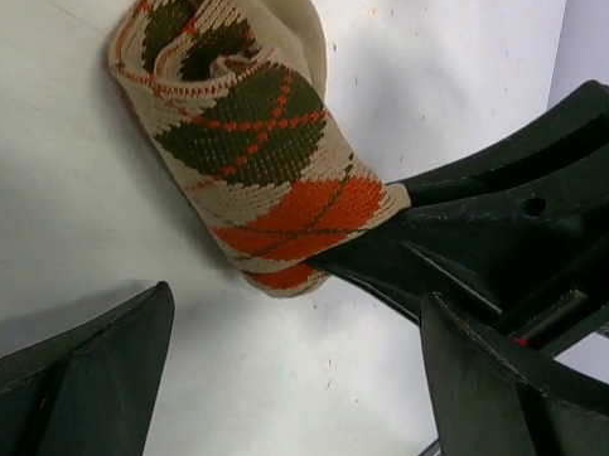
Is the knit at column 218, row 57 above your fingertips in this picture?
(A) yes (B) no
A
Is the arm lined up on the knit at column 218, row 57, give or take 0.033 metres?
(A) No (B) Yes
A
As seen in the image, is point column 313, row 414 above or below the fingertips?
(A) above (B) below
B
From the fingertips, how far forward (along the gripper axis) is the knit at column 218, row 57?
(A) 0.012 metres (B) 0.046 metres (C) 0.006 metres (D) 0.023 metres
B
